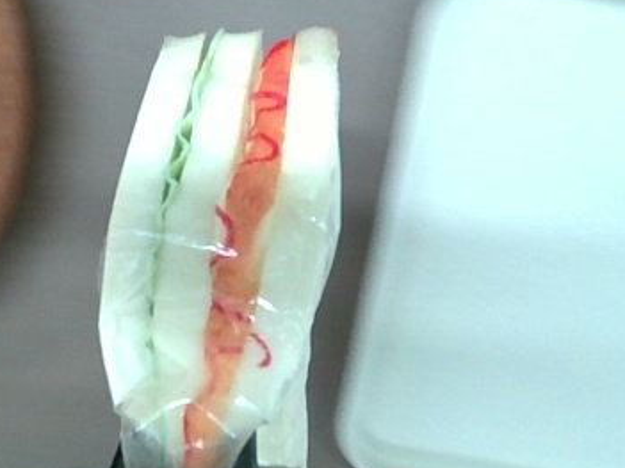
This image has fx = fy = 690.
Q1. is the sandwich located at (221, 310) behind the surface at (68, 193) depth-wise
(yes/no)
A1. No.

